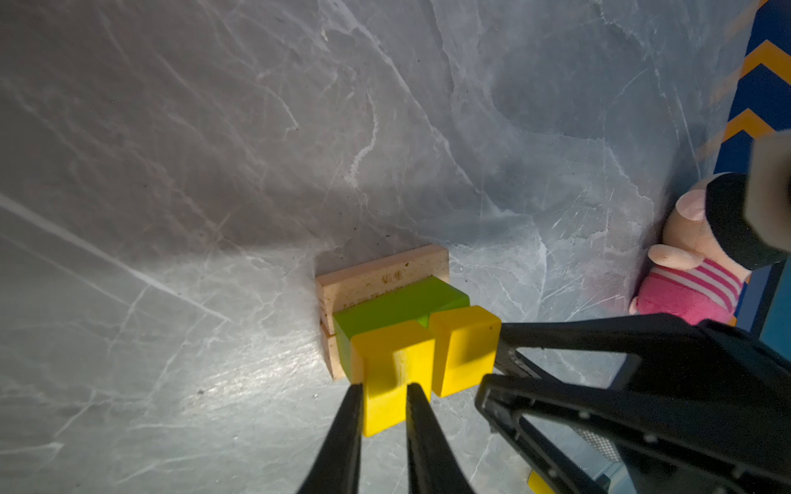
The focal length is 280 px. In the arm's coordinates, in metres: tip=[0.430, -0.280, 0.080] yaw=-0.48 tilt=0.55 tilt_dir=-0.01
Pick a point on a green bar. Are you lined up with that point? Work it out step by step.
Green bar: at (394, 305)
Spot straight below the gripper: (377, 393)
Error right in the picture ~ 0.026 m
Error up in the picture ~ 0.013 m
Picture right, in the arm's axes = (cos(yaw), sin(yaw)) = (cos(-0.48), sin(-0.48)) = (0.887, -0.462)
Picture up, in the arm's axes = (-sin(yaw), cos(yaw)) = (0.462, 0.887)
Move = error right * picture right + error up * picture up = 0.026 * (0.887, -0.462) + 0.013 * (0.462, 0.887) = (0.029, 0.000) m
Goal = tip + move = (0.430, -0.280) + (0.029, 0.000) = (0.459, -0.280) m
Distance to move = sqrt(0.029**2 + 0.000**2) = 0.029 m
Lined up (within 0.02 m)? 0.029 >= 0.02, so no
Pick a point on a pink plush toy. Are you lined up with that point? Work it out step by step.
Pink plush toy: at (693, 256)
Spot straight below the gripper: (377, 393)
Error right in the picture ~ 0.392 m
Error up in the picture ~ -0.009 m (measured parallel to the ground, though from here the point appears above the landing spot)
Picture right, in the arm's axes = (cos(yaw), sin(yaw)) = (cos(-0.48), sin(-0.48)) = (0.887, -0.462)
Picture up, in the arm's axes = (-sin(yaw), cos(yaw)) = (0.462, 0.887)
Move = error right * picture right + error up * picture up = 0.392 * (0.887, -0.462) + (-0.009) * (0.462, 0.887) = (0.344, -0.189) m
Goal = tip + move = (0.430, -0.280) + (0.344, -0.189) = (0.774, -0.469) m
Distance to move = sqrt(0.344**2 + (-0.189)**2) = 0.393 m
Lined up (within 0.02 m)? 0.393 >= 0.02, so no
